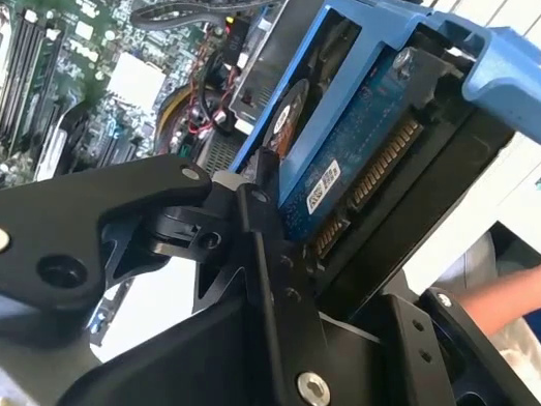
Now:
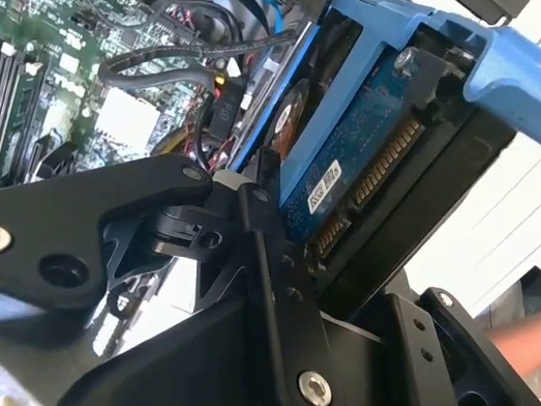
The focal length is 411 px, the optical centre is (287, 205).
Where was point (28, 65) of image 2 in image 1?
[49, 31]
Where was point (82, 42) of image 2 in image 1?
[96, 11]
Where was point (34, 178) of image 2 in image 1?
[56, 130]
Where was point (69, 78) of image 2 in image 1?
[84, 44]
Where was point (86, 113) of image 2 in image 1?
[99, 76]
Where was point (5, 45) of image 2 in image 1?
[29, 12]
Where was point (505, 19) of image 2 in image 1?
out of view
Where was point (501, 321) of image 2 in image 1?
[475, 282]
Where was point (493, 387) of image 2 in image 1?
on the gripper
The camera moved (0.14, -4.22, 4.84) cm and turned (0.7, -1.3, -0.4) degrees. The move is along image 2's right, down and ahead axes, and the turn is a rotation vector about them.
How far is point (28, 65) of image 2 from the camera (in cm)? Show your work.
In image 1: (49, 31)
Lens distortion: small
Corrected for the turn = (49, 31) rotated by (-0.7, 1.3, 0.4) degrees = (64, 37)
Parallax in x = 64 - 28 = 36 px
Pixels from centre = 64 - 287 = -223 px
Depth = (focal length · move right - pixels from centre · move ahead) / parallax = (411 · 0.14 - (-223) · 4.84) / 36 = (57.54 - (-1079.32)) / 36 = 1136.86 / 36 = 31.6 cm
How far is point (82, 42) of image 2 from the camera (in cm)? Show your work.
In image 1: (96, 11)
Lens distortion: small
Corrected for the turn = (96, 11) rotated by (-0.7, 1.3, 0.4) degrees = (110, 18)
Parallax in x = 110 - 82 = 28 px
Pixels from centre = 110 - 287 = -177 px
Depth = (focal length · move right - pixels from centre · move ahead) / parallax = (411 · 0.14 - (-177) · 4.84) / 28 = (57.54 - (-856.68)) / 28 = 914.22 / 28 = 32.7 cm
